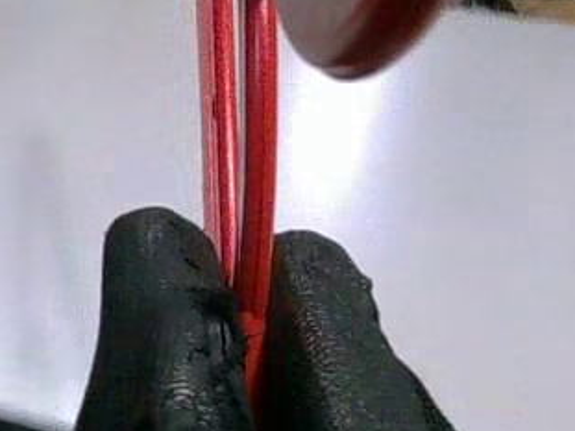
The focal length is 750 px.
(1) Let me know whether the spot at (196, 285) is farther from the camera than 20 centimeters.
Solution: no
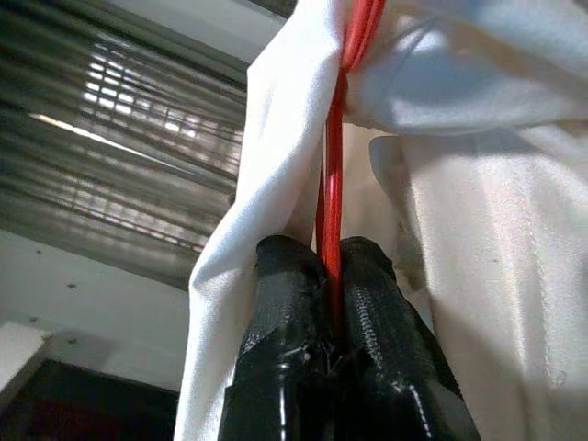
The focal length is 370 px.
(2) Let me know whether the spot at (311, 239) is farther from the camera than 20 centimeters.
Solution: no
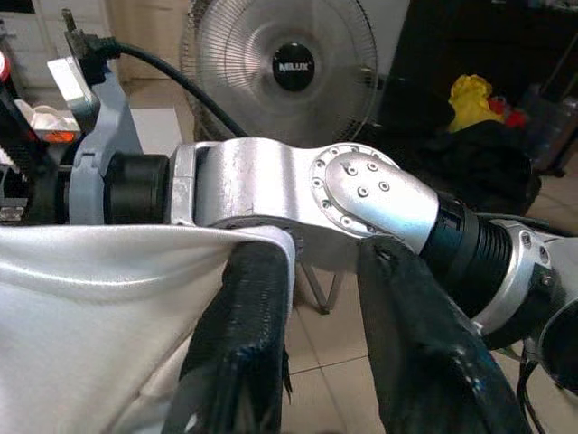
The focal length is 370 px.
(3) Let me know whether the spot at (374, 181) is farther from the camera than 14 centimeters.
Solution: yes
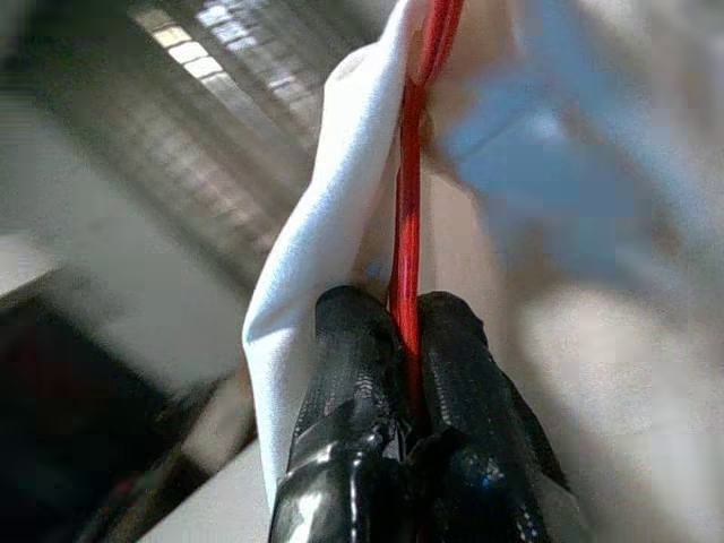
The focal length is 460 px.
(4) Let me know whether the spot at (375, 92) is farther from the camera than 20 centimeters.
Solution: no
